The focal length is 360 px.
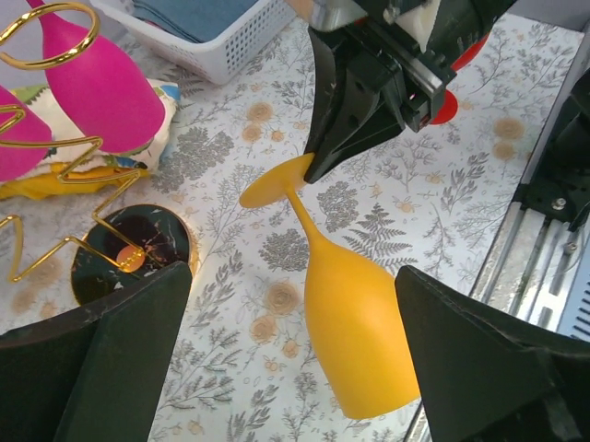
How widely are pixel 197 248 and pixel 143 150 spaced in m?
0.146

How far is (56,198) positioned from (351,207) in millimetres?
417

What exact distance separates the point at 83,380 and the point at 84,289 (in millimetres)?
405

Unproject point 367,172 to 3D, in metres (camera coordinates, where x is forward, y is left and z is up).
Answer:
(0.482, -0.094, 0.072)

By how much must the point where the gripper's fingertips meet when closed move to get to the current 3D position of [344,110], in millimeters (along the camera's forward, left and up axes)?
(57, -31, 85)

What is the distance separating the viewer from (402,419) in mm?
355

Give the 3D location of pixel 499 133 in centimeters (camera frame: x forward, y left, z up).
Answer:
(49.1, -27.9, 12.7)

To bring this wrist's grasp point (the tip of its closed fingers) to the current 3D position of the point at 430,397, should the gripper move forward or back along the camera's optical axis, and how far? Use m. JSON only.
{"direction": "back", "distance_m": 0.039}

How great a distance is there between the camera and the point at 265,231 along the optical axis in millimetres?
457

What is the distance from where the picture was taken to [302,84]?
56.1 cm

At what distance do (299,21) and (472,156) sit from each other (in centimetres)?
38.3

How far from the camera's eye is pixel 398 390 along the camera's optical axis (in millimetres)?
204

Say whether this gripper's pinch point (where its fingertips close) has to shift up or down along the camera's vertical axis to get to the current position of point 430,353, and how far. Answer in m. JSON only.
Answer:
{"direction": "down", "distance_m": 0.021}

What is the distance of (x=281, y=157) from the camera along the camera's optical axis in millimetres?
505

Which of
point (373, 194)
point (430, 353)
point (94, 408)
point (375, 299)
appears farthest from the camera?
point (373, 194)

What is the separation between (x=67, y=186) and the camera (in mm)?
483

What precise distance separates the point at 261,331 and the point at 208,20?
0.486 meters

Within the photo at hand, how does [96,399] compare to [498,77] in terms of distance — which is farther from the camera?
[498,77]

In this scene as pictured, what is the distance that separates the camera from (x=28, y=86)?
588 millimetres

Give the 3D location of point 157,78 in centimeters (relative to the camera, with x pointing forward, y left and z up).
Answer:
(59.6, 23.5, 24.7)

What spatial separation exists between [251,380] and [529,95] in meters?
0.543

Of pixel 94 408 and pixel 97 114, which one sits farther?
pixel 97 114

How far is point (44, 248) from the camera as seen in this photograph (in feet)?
1.559

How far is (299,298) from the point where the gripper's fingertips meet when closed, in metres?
0.275

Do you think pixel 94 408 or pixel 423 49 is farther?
pixel 423 49

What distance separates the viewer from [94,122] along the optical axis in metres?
0.319

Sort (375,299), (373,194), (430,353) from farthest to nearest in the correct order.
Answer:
(373,194) → (375,299) → (430,353)
